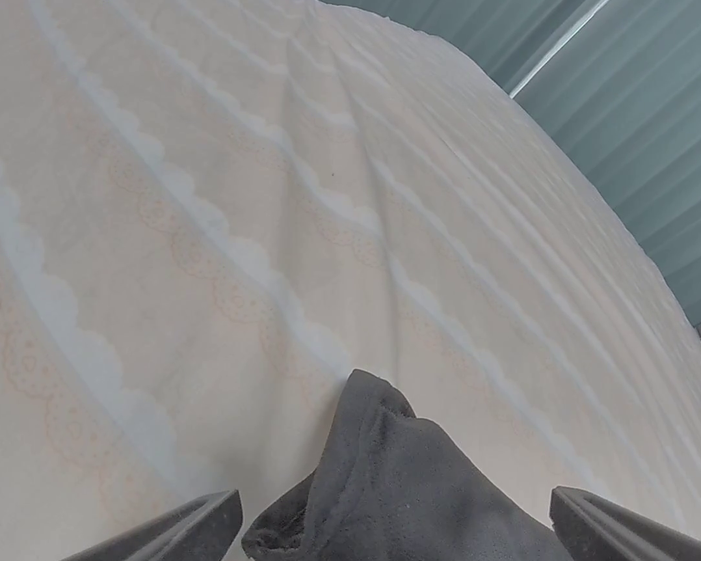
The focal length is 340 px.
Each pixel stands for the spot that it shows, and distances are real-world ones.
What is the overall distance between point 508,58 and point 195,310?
1546 mm

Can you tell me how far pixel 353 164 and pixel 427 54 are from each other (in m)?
0.617

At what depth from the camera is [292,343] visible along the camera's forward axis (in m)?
0.142

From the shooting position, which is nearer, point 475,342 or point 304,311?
point 304,311

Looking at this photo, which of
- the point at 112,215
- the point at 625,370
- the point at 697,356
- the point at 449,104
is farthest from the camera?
the point at 697,356

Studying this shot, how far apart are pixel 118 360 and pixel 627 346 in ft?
1.647

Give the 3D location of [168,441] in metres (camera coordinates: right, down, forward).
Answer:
(-0.063, 0.051, 0.099)

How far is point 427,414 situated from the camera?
0.491 feet

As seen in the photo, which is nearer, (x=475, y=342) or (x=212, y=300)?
(x=212, y=300)

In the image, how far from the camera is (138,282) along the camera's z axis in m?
0.126

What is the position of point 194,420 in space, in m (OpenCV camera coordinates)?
(-0.056, 0.047, 0.107)

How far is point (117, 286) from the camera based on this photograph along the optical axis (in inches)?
4.76

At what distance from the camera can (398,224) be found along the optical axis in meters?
0.227

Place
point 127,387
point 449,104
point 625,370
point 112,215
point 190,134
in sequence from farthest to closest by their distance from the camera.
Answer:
point 449,104 → point 625,370 → point 190,134 → point 112,215 → point 127,387

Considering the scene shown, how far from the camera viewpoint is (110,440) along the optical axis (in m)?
0.090

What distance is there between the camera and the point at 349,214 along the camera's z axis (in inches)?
8.08

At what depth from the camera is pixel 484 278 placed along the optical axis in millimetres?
242

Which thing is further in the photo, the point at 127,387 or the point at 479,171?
the point at 479,171

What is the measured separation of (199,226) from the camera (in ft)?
0.507

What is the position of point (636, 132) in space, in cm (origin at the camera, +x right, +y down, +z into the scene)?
(108.5, -63.1, 100.3)

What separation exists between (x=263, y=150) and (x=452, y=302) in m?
0.153

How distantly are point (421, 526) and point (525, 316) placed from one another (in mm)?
194

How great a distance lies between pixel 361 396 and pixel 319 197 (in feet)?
0.418
